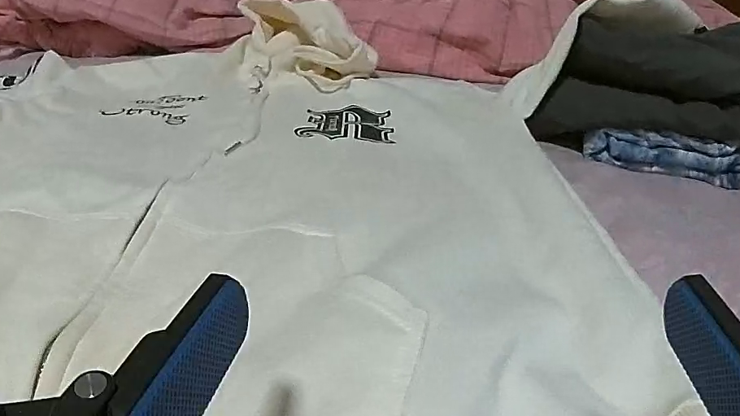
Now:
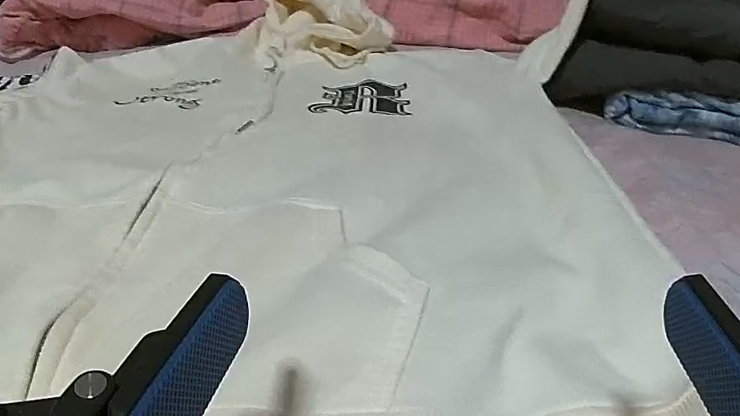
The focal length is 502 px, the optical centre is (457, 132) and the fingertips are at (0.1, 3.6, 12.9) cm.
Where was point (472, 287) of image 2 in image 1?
[468, 317]
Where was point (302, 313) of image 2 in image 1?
[299, 338]
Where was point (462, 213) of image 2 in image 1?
[451, 245]
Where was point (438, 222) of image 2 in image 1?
[429, 253]
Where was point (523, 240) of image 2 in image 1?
[511, 273]
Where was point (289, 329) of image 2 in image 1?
[284, 352]
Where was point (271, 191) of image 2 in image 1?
[263, 215]
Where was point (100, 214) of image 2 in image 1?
[93, 228]
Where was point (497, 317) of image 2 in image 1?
[493, 346]
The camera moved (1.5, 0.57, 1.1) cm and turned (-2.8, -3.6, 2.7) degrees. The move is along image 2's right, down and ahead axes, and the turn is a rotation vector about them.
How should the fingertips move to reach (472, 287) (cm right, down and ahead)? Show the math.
In image 1: (468, 317)
Lens distortion: small
With the camera's turn undone = (468, 317) rotated by (2.8, 3.6, -2.7) degrees = (507, 289)
Disparity in x = 507 - 472 = 35 px
Pixels from centre = 507 - 457 = 50 px
Depth = (focal length · move right - pixels from centre · move ahead) / disparity = (502 · 1.5 - 50 · 1.1) / 35 = (753 - 55) / 35 = 698 / 35 = 19.9 cm
Right of the camera ≈ 0.6 cm
Down from the camera ≈ 6.4 cm
From the fingertips = (right, down, depth) - fingertips = (0.6, 6.4, 19.9) - (0.1, 3.6, 12.9) = (0.5, 2.8, 7.0) cm
Between the fingers? no
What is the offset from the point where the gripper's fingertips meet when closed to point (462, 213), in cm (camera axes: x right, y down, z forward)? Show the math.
In image 1: (451, 245)
Lens distortion: small
With the camera's turn undone = (451, 245) rotated by (2.8, 3.6, -2.7) degrees = (487, 219)
Disparity in x = 487 - 462 = 25 px
Pixels from centre = 487 - 457 = 30 px
Depth = (focal length · move right - pixels from centre · move ahead) / disparity = (502 · 1.5 - 30 · 1.1) / 25 = (753 - 33) / 25 = 720 / 25 = 28.8 cm
Right of the camera = (x - centre x) · depth / focal length = (462 - 457) · 28.8 / 502 = 0.3 cm
Down from the camera = (y - centre y) · depth / focal length = (213 - 132) · 28.8 / 502 = 4.6 cm
From the fingertips = (right, down, depth) - fingertips = (0.3, 4.6, 28.8) - (0.1, 3.6, 12.9) = (0.2, 1.0, 15.9) cm
Between the fingers? no
